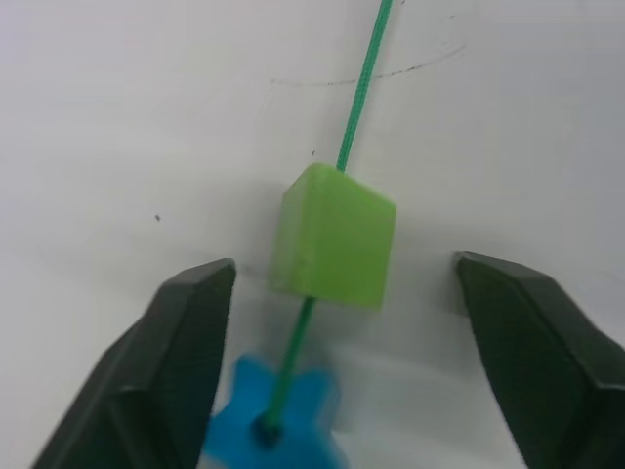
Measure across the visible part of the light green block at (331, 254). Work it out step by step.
Real span ~ 2.8 cm
Endpoints: (324, 298), (344, 175)
Span in the image = sqrt((344 - 324)**2 + (298 - 175)**2) = 125 px
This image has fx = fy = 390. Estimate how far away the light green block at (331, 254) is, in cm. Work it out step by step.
Distance from the camera = focal length * real span / span in the image = 390 * 2.8 / 125 = 8.7 cm
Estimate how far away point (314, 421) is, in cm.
8.4
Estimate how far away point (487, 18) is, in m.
0.100
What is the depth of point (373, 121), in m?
0.106
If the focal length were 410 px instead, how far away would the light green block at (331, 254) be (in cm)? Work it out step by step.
Distance from the camera = focal length * real span / span in the image = 410 * 2.8 / 125 = 9.2 cm
